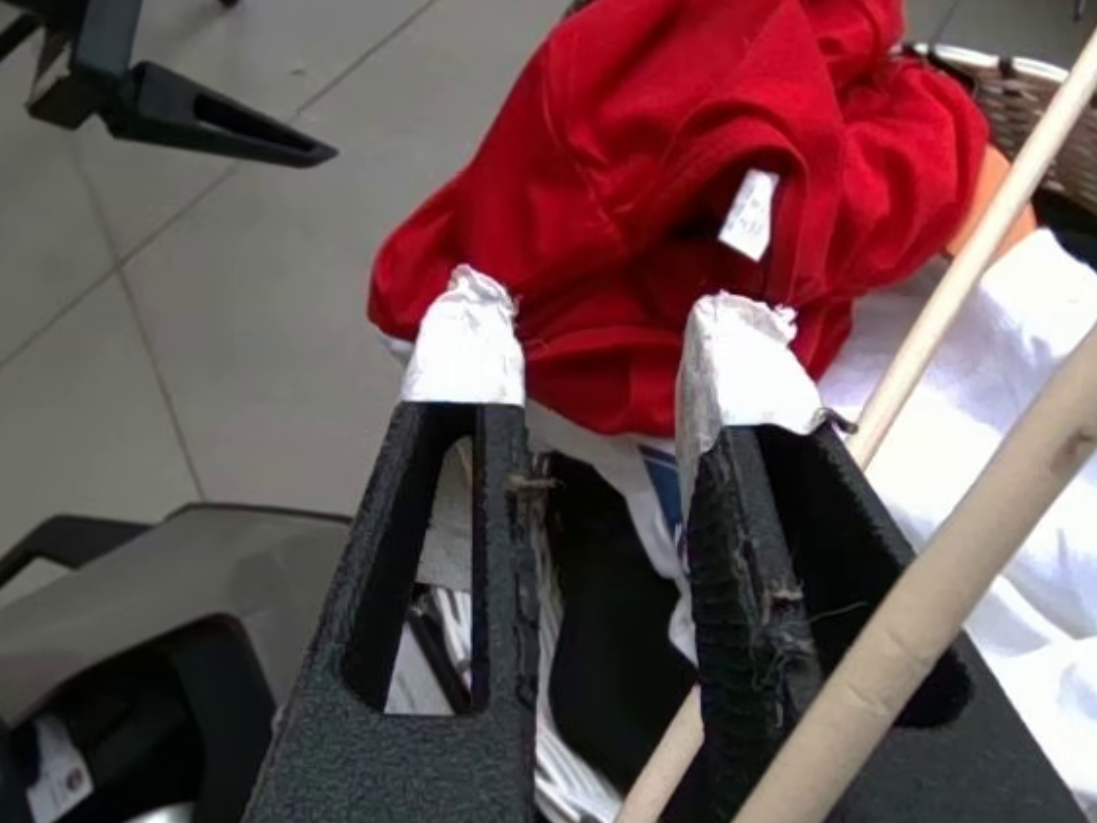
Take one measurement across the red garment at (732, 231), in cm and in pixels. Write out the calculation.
Physical span ~ 16.4 cm
Edges: (539, 48), (844, 338)
Span in pixels = sqrt((844 - 539)**2 + (338 - 48)**2) = 421 px
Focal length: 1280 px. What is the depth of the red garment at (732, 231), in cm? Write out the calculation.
Depth = focal length * physical span / span in pixels = 1280 * 16.4 / 421 = 49.9 cm
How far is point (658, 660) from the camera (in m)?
0.513
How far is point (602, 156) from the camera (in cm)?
48.2
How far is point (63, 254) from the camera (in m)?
1.324
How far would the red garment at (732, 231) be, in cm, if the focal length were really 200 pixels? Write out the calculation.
Depth = focal length * physical span / span in pixels = 200 * 16.4 / 421 = 7.8 cm
